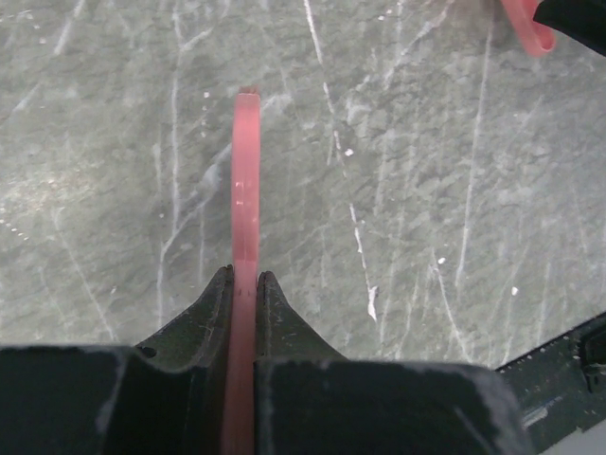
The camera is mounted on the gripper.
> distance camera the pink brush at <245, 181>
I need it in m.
0.142 m
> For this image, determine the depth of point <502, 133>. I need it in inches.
16.9 in
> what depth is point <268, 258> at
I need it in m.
0.327 m
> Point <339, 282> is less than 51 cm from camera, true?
Yes
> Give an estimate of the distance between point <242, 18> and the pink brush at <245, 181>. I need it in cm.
22.2 cm
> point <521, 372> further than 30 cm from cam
Yes
